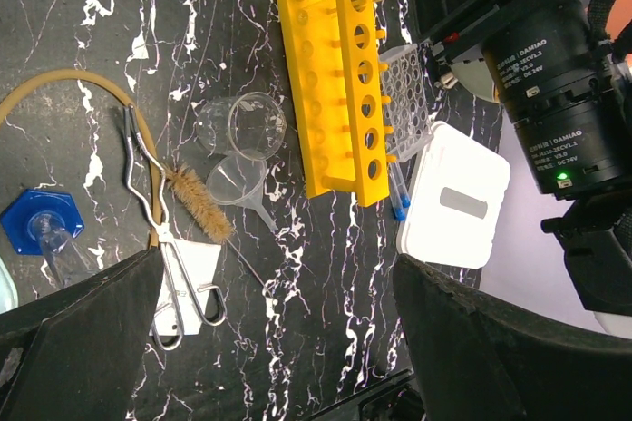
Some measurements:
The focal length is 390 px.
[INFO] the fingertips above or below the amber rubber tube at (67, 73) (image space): Below.
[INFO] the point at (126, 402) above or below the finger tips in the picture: Below.
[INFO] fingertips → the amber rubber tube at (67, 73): 250 mm.
